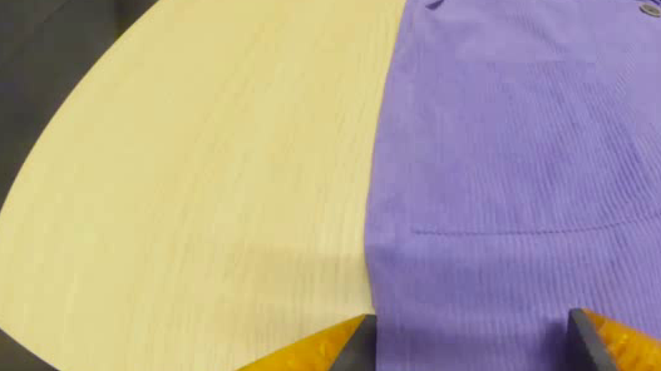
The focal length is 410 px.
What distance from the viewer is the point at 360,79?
273 mm

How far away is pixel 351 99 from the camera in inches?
10.31

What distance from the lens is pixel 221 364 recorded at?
0.174m

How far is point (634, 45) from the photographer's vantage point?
238 millimetres

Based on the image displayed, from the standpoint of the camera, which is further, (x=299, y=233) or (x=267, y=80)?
(x=267, y=80)

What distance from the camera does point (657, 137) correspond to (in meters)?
0.187

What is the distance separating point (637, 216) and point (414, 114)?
14.9 centimetres

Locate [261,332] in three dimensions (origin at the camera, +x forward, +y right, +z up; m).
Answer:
(0.181, -0.038, -0.079)

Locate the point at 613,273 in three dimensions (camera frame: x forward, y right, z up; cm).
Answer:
(15.1, 12.9, -5.3)

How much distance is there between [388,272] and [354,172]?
0.071 m

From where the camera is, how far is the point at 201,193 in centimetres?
24.0

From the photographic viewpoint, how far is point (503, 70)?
25.0 cm

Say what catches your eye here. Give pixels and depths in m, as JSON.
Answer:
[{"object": "light wooden bench", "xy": [200, 146], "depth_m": 0.265}]

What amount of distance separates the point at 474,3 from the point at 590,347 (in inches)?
12.86

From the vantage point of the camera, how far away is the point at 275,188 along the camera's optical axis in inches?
9.06

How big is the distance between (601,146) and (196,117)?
0.277m

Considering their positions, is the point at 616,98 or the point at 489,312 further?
the point at 616,98

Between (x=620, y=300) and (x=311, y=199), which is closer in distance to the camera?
(x=620, y=300)
